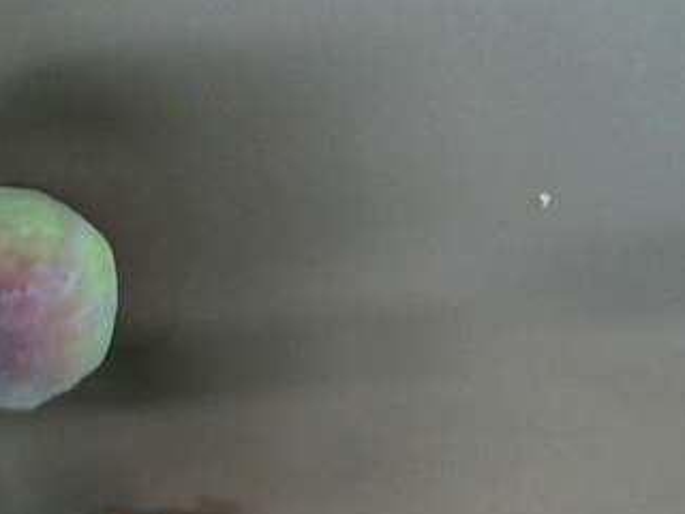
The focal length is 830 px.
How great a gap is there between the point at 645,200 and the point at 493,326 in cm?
7.4

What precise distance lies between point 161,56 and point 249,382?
0.132 metres

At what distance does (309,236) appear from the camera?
0.317m

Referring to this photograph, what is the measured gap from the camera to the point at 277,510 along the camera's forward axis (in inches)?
14.24

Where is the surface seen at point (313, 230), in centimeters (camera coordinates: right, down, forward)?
(-1.1, -1.0, 31.7)

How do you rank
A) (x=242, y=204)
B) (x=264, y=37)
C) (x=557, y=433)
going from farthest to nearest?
(x=557, y=433) > (x=242, y=204) > (x=264, y=37)

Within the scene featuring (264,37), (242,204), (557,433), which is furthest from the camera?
(557,433)

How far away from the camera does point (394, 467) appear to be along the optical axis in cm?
35.0

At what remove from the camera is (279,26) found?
0.958ft

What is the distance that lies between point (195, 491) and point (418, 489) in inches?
3.84

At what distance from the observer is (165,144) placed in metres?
0.310

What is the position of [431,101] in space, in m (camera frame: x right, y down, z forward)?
(0.032, -0.055, 0.297)

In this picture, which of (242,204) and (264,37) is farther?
(242,204)

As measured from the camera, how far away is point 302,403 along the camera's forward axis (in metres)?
0.342

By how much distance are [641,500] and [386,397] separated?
11.9 centimetres

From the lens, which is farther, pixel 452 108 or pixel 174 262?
pixel 174 262

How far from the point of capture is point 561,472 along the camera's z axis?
13.53 inches

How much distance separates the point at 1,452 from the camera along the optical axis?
1.188ft

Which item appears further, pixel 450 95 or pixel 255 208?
pixel 255 208

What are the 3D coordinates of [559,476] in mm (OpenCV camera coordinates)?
(92, 93, 345)

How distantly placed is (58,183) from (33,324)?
0.067m

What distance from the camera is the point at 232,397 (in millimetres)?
344

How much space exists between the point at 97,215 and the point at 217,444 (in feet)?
0.356
